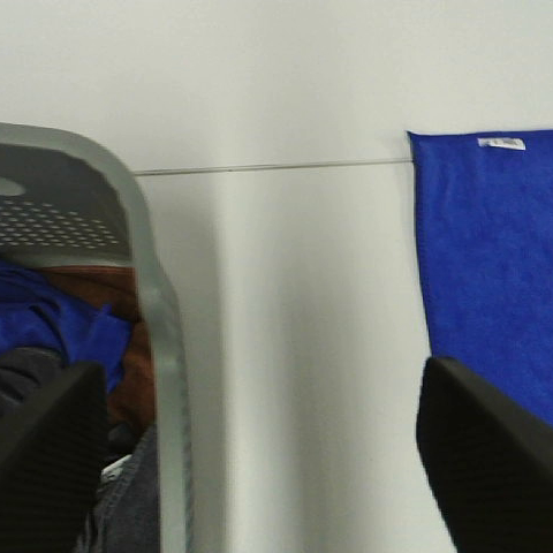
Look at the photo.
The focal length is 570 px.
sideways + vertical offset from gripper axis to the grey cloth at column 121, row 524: 75 millimetres to the left and 180 millimetres down should do it.
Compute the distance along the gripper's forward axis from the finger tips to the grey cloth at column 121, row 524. Close to 141 millimetres.
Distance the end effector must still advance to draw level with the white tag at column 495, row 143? It's 343 millimetres.
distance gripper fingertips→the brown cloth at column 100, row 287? approx 292 millimetres
